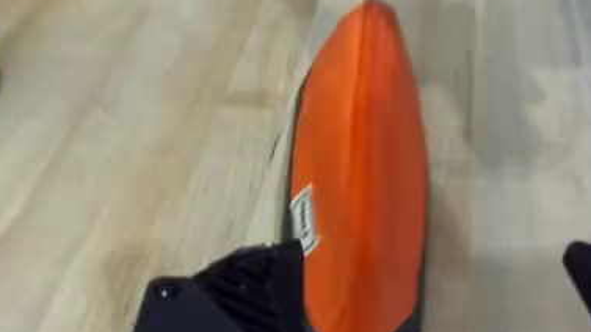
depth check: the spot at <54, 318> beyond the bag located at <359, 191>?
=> Yes.
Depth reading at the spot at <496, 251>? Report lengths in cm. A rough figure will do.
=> ~35 cm.
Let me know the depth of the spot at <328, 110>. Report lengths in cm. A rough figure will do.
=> ~29 cm.
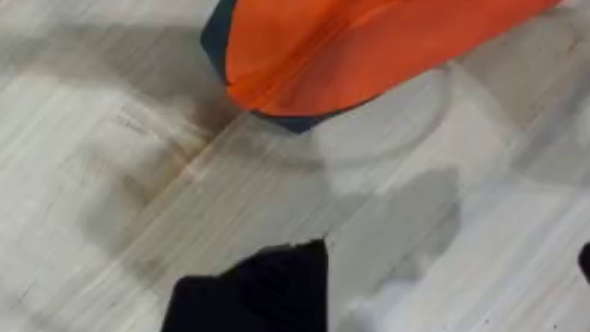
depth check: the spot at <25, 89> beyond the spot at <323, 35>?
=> Yes.
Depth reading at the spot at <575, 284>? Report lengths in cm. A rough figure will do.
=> ~38 cm.
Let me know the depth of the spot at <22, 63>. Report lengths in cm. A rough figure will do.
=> ~30 cm.
